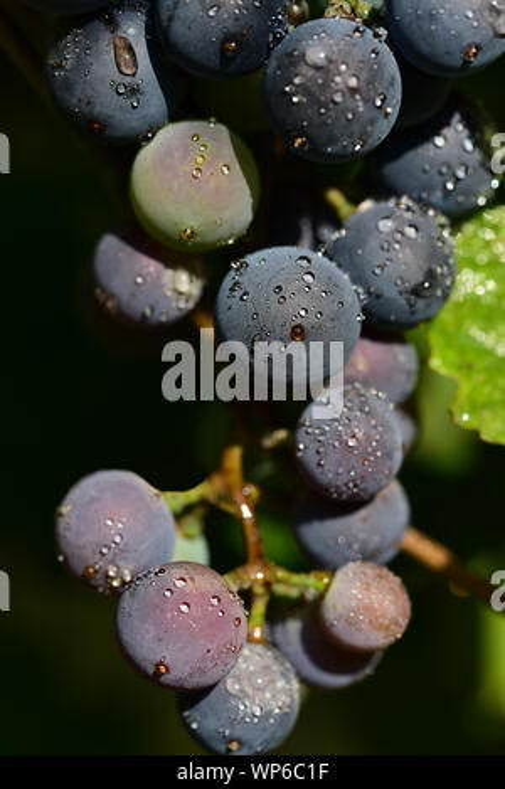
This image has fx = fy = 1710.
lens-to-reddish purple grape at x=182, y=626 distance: 0.165 m
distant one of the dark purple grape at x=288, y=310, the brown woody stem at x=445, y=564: The brown woody stem
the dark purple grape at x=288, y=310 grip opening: 0.014 m
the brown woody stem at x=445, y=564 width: 0.003 m
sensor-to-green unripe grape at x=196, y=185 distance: 0.169 m
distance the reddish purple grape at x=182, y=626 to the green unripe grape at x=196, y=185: 0.043 m
